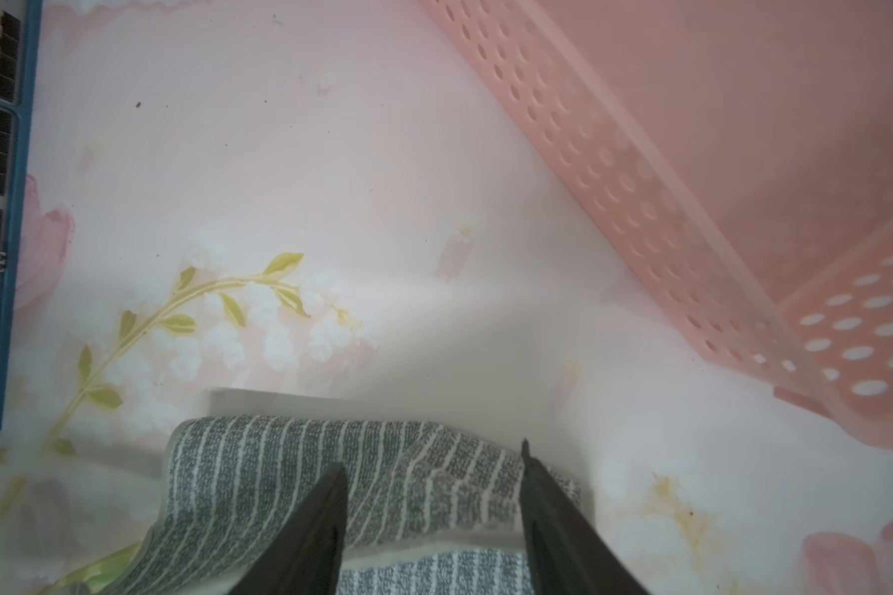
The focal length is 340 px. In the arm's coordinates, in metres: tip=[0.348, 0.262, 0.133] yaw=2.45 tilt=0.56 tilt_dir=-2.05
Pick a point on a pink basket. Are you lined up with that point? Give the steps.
Pink basket: pixel (723, 128)
Spot straight below the gripper: (457, 394)
Gap right in the image: about 0.153 m
Gap up in the image: about 0.148 m
Image right, in the arm's axes = (cos(yaw), sin(yaw)) = (cos(2.45), sin(2.45)) = (-0.770, 0.638)
Image up, in the arm's axes = (-sin(yaw), cos(yaw)) = (-0.638, -0.770)
Move = gap right * image right + gap up * image up = 0.153 * (-0.770, 0.638) + 0.148 * (-0.638, -0.770) = (-0.212, -0.016) m
Goal = tip + move = (0.348, 0.262) + (-0.212, -0.016) = (0.136, 0.246) m
Distance to move = sqrt((-0.212)^2 + (-0.016)^2) = 0.213 m
Lined up (within 0.02 m)? 0.213 >= 0.02, so no
